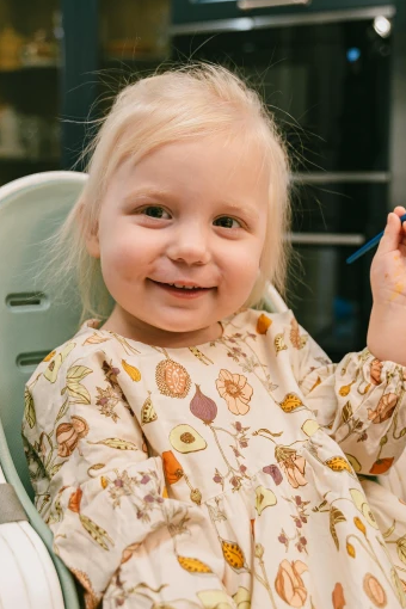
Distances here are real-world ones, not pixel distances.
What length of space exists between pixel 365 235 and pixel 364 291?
0.45 ft

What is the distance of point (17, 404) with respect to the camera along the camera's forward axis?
0.86m

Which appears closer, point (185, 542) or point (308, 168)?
point (185, 542)

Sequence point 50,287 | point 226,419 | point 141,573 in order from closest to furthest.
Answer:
1. point 141,573
2. point 226,419
3. point 50,287

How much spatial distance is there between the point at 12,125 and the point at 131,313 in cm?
192

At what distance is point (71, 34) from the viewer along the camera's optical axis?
2290mm

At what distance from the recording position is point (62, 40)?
232 cm

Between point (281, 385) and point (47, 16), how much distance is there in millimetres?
1984

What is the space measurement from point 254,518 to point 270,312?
1.14 ft

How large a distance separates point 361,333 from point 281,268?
0.79 metres

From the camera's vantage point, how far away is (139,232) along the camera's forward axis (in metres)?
0.75

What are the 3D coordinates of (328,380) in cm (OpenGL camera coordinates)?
(15, -9, -87)

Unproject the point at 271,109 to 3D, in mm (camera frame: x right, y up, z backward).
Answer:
(171, 486, -1811)

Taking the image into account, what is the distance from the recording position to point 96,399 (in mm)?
722

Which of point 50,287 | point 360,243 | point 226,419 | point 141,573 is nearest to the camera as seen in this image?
point 141,573

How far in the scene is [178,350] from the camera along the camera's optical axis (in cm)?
83

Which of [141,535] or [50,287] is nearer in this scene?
[141,535]

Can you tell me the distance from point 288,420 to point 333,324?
1048 mm

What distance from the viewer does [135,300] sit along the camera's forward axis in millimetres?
777

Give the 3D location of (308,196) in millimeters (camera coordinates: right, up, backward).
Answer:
(269, 275, -1860)

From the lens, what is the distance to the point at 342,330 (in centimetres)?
183

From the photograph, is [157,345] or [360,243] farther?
[360,243]

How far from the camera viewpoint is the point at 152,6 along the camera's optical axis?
7.42 feet
